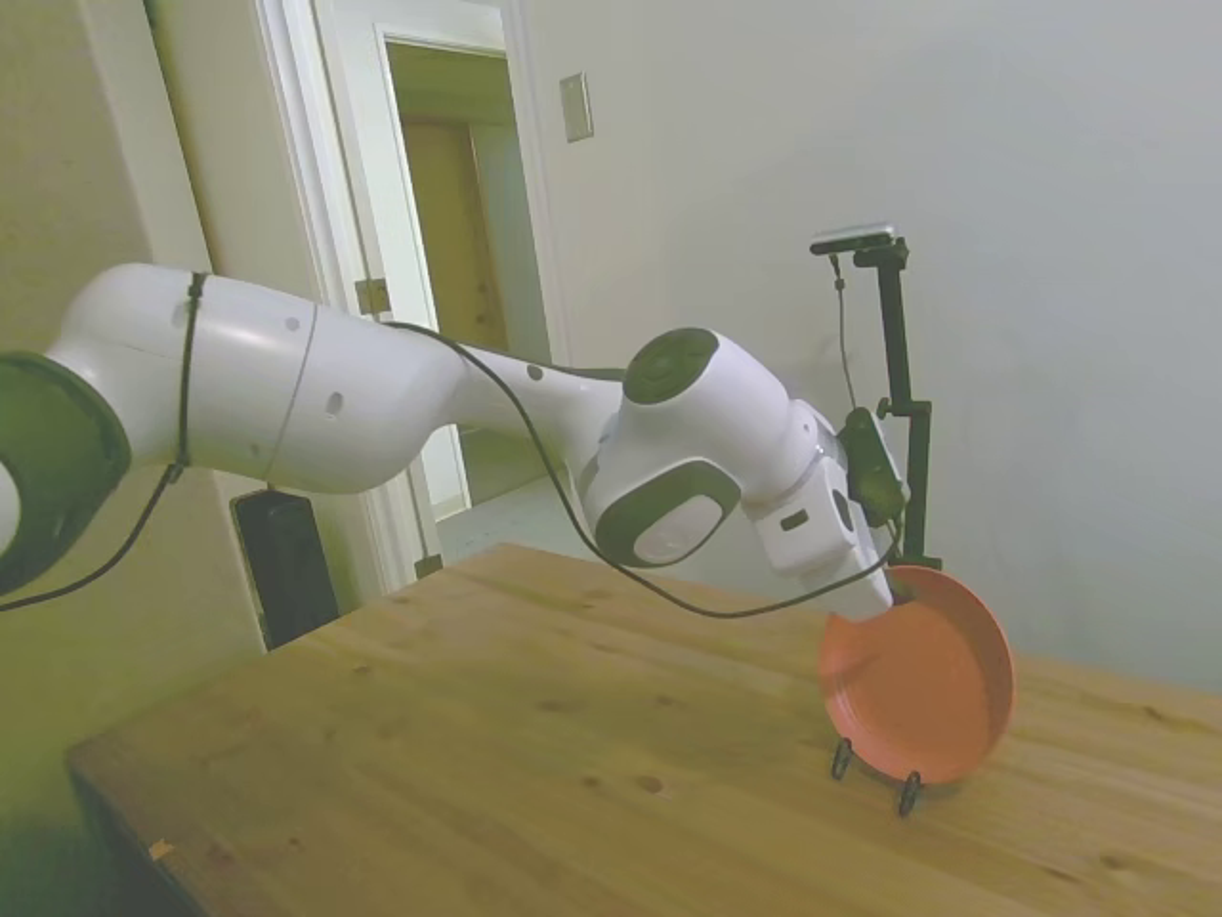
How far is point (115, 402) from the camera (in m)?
0.360
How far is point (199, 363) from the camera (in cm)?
37.2
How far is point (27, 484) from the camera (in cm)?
30.8
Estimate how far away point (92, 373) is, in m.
0.356
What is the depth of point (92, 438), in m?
0.338
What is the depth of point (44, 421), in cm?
31.9
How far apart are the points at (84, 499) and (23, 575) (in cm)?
3.8
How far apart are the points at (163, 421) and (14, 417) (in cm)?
6.9
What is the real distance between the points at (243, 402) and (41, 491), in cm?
9.6
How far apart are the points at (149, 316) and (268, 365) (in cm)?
5.7
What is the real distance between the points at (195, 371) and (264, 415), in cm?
3.7
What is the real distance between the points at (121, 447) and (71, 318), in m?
0.071
